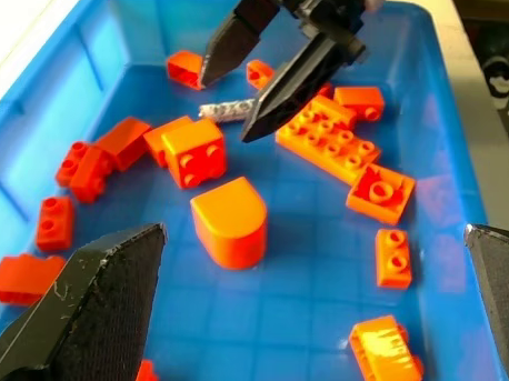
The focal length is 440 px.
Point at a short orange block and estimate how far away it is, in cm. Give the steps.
Location: (391, 370)
Endpoints: (359, 366), (407, 347)
Apparent size = sqrt((407 - 359)**2 + (366 - 347)**2) = 52 px
True size ~ 2.2 cm
Depth = focal length * true size / apparent size = 440 * 2.2 / 52 = 18.6 cm
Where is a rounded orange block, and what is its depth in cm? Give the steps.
Location: (230, 211)
Endpoints: (217, 188), (250, 265)
Apparent size = sqrt((250 - 217)**2 + (265 - 188)**2) = 84 px
True size ~ 4.2 cm
Depth = focal length * true size / apparent size = 440 * 4.2 / 84 = 22.0 cm
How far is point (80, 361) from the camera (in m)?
0.06
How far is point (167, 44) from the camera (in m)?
0.32
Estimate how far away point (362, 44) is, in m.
0.22
